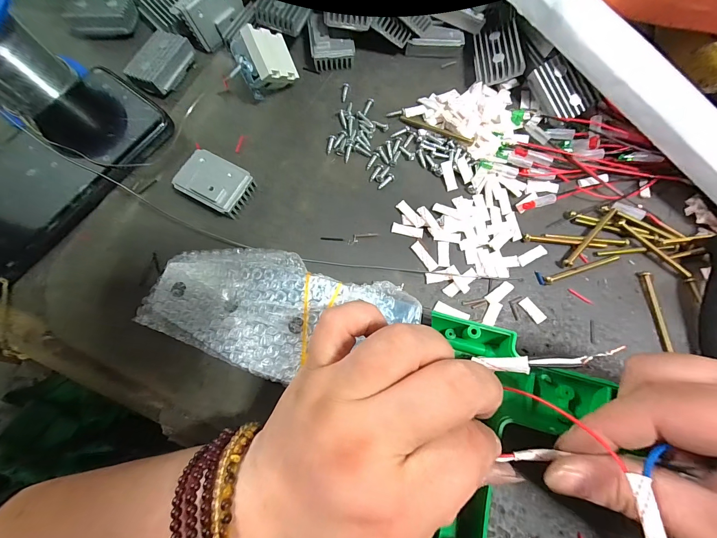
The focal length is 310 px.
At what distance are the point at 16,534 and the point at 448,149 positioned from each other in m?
0.322

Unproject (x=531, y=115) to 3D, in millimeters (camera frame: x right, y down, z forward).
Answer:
(133, -118, 237)

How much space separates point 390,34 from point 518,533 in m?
0.336

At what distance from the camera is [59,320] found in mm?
192

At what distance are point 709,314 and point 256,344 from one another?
0.276 m

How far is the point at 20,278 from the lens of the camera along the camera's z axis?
19.6cm

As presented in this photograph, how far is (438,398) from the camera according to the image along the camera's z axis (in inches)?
4.08

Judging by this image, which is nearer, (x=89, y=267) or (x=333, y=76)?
(x=89, y=267)

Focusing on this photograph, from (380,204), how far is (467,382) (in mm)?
141

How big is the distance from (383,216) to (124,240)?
174 millimetres

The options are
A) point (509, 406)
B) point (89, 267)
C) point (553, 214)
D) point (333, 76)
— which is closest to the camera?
point (509, 406)

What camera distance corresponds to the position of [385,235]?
210 mm

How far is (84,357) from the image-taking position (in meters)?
0.188

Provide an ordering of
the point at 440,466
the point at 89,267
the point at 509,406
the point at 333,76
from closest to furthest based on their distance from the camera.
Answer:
1. the point at 440,466
2. the point at 509,406
3. the point at 89,267
4. the point at 333,76

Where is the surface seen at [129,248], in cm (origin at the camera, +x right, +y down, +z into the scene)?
(-15.1, -1.4, 20.2)

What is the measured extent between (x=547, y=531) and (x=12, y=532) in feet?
0.887

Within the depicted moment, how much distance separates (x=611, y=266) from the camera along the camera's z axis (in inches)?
8.26

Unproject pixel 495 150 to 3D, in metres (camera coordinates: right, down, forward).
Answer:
(0.099, -0.086, 0.223)

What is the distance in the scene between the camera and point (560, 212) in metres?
0.222

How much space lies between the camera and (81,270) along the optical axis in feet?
0.645

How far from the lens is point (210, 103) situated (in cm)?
23.7

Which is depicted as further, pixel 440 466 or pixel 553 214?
pixel 553 214

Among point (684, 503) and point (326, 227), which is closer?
point (684, 503)
